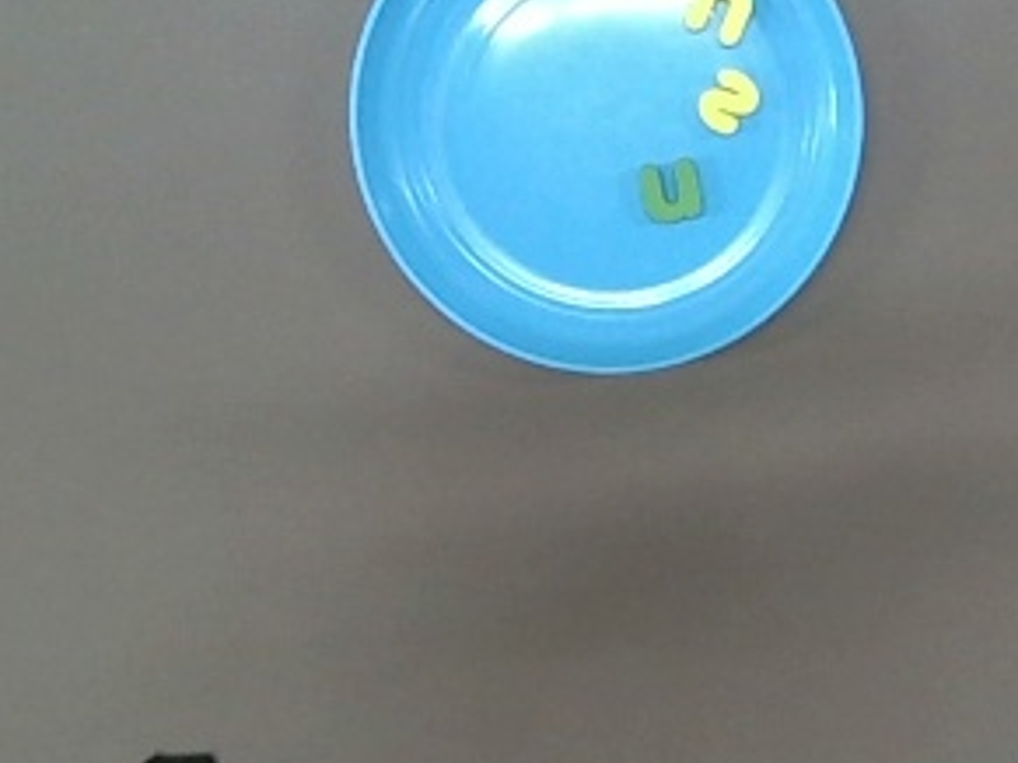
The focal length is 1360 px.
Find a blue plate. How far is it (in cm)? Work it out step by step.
Position in the image: (522, 117)
Edges: (351, 117), (865, 117)
Apparent span = 865 - 351 = 514 px
Actual span: about 19.9 cm
Distance = focal length * actual span / apparent span = 1360 * 19.9 / 514 = 52.7 cm
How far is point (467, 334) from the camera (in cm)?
56.0
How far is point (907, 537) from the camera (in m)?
0.58
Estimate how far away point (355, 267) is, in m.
0.56
